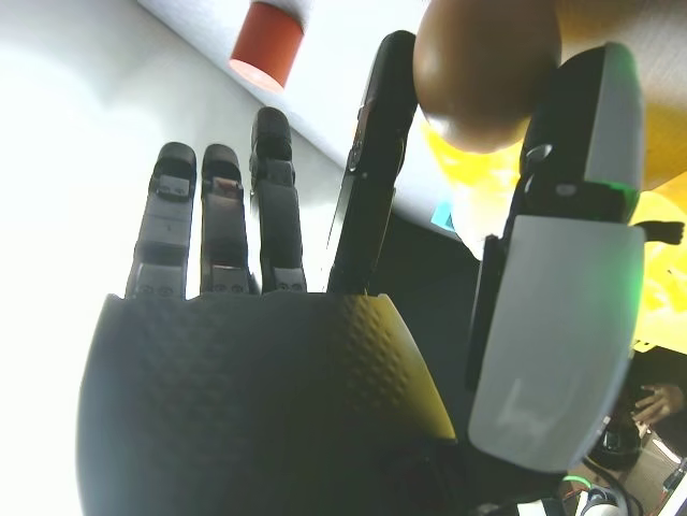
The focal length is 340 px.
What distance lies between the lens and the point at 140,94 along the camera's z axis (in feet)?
1.039

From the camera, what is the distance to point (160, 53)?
1.041ft

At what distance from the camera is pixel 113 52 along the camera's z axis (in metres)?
0.293

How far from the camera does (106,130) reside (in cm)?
30.9

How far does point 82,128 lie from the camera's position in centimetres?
29.6

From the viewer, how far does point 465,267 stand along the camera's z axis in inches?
29.71

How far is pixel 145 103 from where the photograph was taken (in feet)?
1.057

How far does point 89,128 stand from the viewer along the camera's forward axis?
0.984ft
